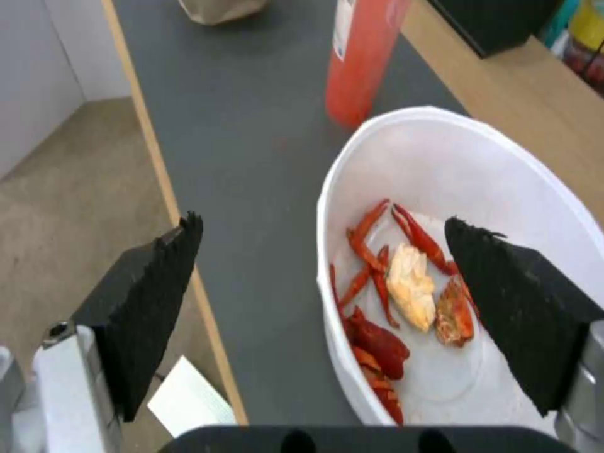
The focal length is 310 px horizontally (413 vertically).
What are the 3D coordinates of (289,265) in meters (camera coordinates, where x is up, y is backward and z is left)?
(-0.030, -0.299, 0.012)

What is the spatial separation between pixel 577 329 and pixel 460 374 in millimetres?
228

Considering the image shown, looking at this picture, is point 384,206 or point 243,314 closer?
point 243,314

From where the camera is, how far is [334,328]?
18.3cm

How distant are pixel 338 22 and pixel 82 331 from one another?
313 millimetres

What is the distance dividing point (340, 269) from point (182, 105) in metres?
0.242

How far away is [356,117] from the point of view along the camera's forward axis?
376 millimetres

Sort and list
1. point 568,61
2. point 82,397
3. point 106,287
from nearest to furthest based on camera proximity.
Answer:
point 82,397
point 106,287
point 568,61

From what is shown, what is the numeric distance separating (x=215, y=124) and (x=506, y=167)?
1.005ft

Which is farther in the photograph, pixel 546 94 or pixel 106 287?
pixel 546 94

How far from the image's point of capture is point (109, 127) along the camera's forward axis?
4.140ft

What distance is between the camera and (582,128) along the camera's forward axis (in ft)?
1.505

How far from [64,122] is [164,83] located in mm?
1192

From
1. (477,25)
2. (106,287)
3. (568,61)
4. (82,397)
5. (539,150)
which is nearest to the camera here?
(82,397)

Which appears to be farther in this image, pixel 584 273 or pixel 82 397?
pixel 584 273

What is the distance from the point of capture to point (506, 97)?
468 millimetres

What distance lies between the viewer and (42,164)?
45.49 inches

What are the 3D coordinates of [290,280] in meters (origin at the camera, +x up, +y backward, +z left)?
(-0.040, -0.292, 0.011)

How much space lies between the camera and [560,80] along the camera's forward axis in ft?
1.670

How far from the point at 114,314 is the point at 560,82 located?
0.675 metres

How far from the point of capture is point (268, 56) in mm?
429

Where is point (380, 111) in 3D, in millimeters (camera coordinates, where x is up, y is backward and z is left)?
(115, -411, -105)

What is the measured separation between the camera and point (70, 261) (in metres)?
1.020
